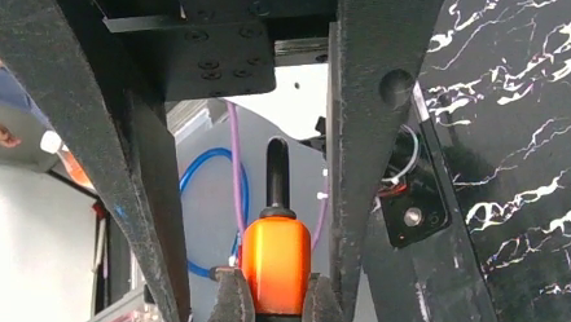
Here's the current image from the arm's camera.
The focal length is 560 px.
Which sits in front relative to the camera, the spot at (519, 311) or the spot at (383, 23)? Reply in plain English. The spot at (383, 23).
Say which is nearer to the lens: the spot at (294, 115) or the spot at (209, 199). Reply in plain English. The nearer one is the spot at (294, 115).
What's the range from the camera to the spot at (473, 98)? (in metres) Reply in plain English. Depth: 0.578 metres.
